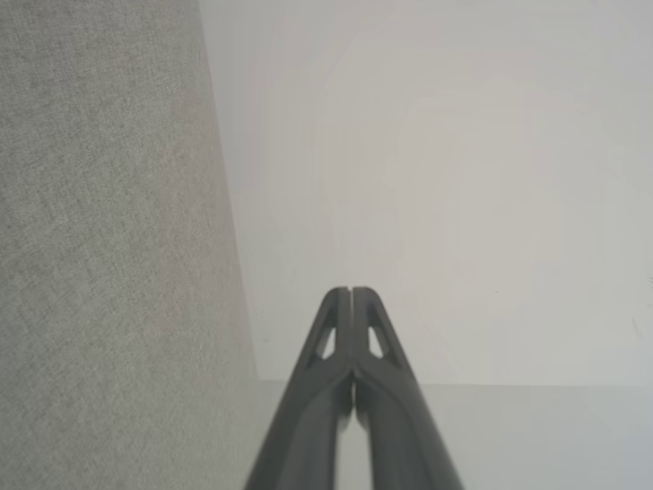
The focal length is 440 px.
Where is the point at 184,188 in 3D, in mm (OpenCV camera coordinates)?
(-99, -40, 315)

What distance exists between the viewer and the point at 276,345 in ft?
2.89

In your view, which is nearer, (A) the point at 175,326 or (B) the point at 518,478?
(A) the point at 175,326

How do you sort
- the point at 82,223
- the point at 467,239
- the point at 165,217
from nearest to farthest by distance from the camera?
the point at 82,223
the point at 165,217
the point at 467,239

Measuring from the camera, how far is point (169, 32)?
11.74 inches

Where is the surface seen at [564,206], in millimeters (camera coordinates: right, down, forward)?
(339, -55, 605)

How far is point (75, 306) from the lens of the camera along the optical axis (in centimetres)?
20.3

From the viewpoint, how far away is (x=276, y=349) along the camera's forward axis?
885 millimetres

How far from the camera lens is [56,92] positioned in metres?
0.19

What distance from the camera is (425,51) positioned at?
53.1 centimetres

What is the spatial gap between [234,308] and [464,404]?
0.63 metres

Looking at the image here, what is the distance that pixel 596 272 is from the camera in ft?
2.18

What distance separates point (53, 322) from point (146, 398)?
0.09m

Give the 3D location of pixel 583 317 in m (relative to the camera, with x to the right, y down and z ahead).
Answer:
(0.431, 0.121, 0.718)

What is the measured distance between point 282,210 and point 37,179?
1.696ft

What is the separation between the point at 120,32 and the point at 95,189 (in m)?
0.09

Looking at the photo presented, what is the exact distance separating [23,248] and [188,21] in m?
0.24

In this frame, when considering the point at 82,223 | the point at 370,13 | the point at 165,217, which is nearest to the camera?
the point at 82,223

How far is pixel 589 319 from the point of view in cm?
71.5

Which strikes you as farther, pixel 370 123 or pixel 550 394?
pixel 550 394

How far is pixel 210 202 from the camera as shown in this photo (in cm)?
37.0

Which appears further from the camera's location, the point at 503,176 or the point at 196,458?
the point at 503,176

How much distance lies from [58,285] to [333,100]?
17.80 inches
